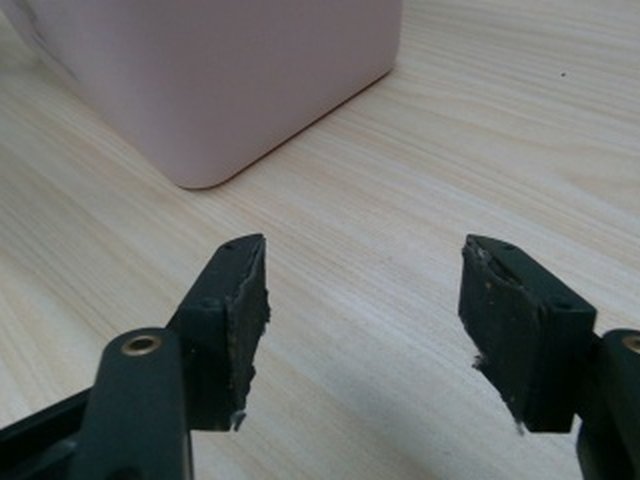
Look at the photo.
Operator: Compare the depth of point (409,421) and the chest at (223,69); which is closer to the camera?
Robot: point (409,421)
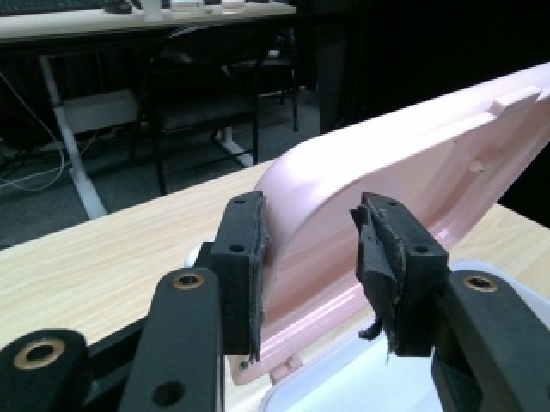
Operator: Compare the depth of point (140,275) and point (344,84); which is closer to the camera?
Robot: point (140,275)
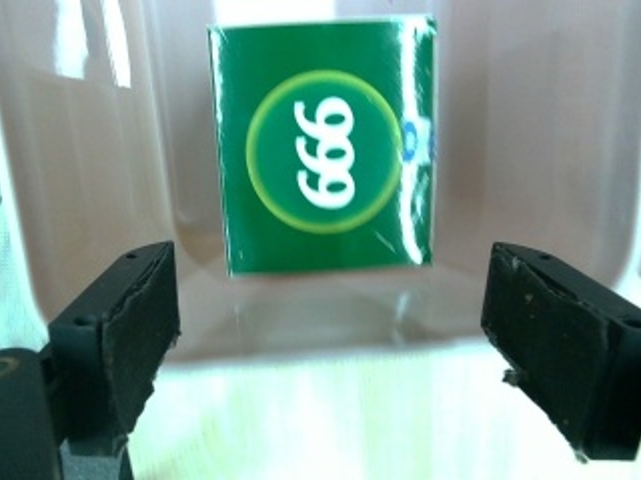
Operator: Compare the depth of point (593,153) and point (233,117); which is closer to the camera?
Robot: point (233,117)
